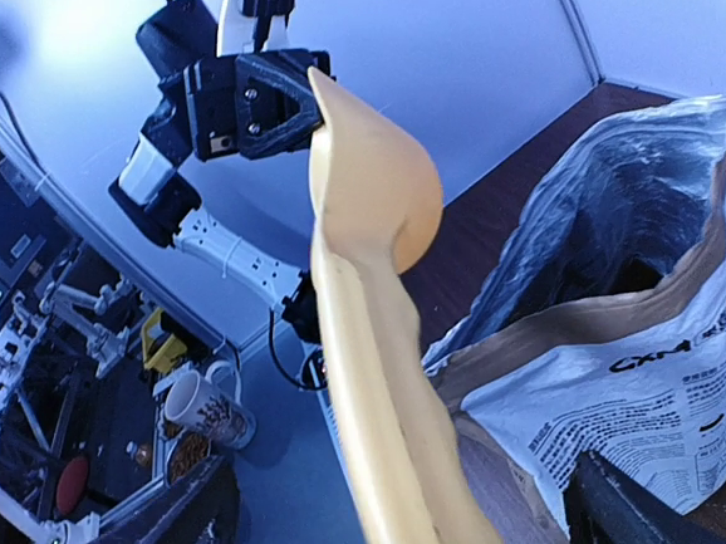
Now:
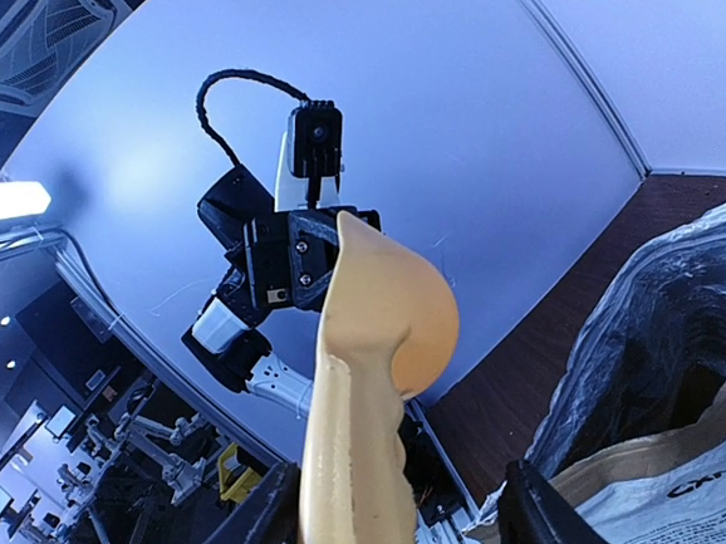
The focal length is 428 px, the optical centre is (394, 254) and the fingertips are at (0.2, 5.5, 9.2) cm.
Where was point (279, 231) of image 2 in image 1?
[226, 77]
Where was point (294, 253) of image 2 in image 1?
[242, 100]
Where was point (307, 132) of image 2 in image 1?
out of view
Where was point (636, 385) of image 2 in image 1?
[578, 260]
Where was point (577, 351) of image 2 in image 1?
[530, 207]
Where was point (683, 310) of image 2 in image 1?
[632, 198]
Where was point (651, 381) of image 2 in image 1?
[592, 261]
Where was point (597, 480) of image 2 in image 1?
[543, 340]
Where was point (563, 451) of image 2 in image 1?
[507, 309]
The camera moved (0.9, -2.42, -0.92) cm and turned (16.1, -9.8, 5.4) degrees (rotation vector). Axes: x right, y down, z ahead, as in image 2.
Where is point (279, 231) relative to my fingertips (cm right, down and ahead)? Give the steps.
In image 1: (226, 77)
Lens distortion: too large to triangulate
Depth ≈ 28.6 cm
Right of the camera ≈ -7.9 cm
Down from the camera ≈ -1.6 cm
Offset = (right, down, depth) - fingertips = (-7.9, -1.6, 28.6) - (0.2, 5.5, 9.2) = (-8.1, -7.1, 19.4) cm
If I closed now, would that point be between the fingertips? no
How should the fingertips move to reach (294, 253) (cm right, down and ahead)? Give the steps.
In image 1: (242, 100)
Lens distortion: too large to triangulate
Depth ≈ 27.8 cm
Right of the camera = (x - centre x) * depth / focal length = (294 - 394) * 27.8 / 428 = -6.5 cm
Down from the camera = (y - centre y) * depth / focal length = (253 - 254) * 27.8 / 428 = -0.1 cm
Offset = (right, down, depth) - fingertips = (-6.5, -0.1, 27.8) - (0.2, 5.5, 9.2) = (-6.7, -5.6, 18.6) cm
If I closed now, would that point be between the fingertips? no
